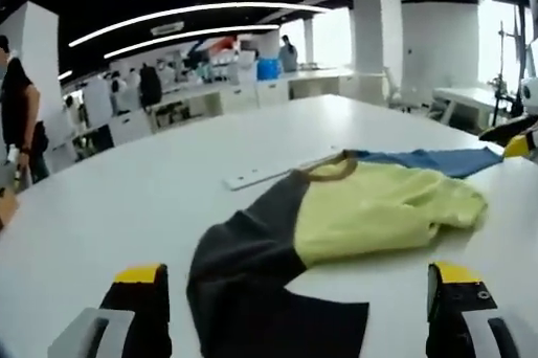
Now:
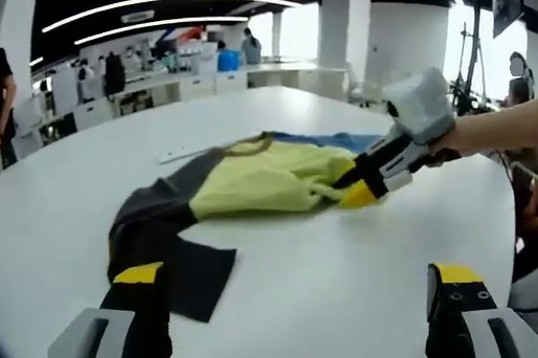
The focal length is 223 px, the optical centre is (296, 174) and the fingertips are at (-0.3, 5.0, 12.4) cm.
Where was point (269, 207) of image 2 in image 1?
[390, 247]
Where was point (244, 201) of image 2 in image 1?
[364, 242]
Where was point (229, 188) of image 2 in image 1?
[343, 228]
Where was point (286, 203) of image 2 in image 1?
[407, 241]
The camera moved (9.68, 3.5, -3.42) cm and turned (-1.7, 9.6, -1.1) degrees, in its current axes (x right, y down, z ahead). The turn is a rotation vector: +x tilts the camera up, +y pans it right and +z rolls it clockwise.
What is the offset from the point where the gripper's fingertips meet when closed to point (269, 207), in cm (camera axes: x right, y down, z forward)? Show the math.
In image 1: (390, 247)
Lens distortion: too large to triangulate
Estimated depth ≈ 27.0 cm
Right of the camera = (x - centre x) × depth / focal length = (269 - 296) × 27.0 / 223 = -3.3 cm
Down from the camera = (y - centre y) × depth / focal length = (207 - 174) × 27.0 / 223 = 4.0 cm
Offset = (right, down, depth) - fingertips = (-3.3, 4.0, 27.0) - (-0.3, 5.0, 12.4) = (-3.0, -1.0, 14.6) cm
Would closing now pinch that exact spot? no
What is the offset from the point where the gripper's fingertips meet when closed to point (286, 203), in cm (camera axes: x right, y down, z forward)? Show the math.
In image 1: (407, 241)
Lens distortion: too large to triangulate
Estimated depth ≈ 27.2 cm
Right of the camera = (x - centre x) × depth / focal length = (286 - 296) × 27.2 / 223 = -1.2 cm
Down from the camera = (y - centre y) × depth / focal length = (203 - 174) × 27.2 / 223 = 3.5 cm
Offset = (right, down, depth) - fingertips = (-1.2, 3.5, 27.2) - (-0.3, 5.0, 12.4) = (-0.9, -1.5, 14.8) cm
Would closing now pinch that exact spot? no
